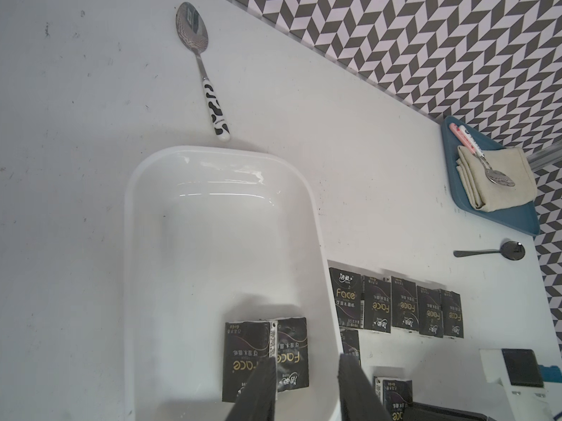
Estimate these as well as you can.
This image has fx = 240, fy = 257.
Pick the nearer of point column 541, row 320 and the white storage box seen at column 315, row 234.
The white storage box seen at column 315, row 234

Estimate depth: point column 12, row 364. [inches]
7.1 in

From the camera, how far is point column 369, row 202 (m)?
0.390 m

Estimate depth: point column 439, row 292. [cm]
35.4 cm

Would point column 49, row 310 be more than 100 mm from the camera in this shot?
Yes

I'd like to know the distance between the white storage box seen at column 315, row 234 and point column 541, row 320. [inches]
24.6 in

